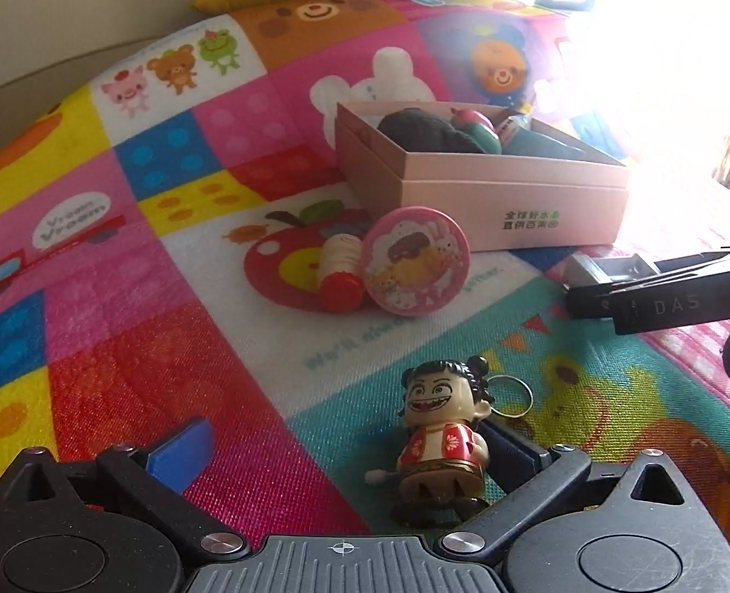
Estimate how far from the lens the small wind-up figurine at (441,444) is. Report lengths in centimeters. 11.4
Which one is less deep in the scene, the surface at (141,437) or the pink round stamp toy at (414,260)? surface at (141,437)
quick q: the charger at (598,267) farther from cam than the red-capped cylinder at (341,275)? yes
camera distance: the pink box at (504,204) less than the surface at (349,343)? no
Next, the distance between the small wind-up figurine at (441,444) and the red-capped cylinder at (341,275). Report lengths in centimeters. 10.9
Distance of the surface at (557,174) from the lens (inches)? 9.8
